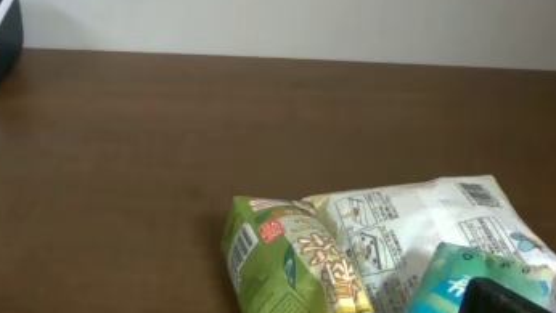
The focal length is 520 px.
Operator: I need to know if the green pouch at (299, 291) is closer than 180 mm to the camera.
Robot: Nope.
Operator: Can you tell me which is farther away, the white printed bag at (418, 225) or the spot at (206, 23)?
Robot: The spot at (206, 23).
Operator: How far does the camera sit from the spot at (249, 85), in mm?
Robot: 559 mm.
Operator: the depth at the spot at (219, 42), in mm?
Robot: 609 mm.
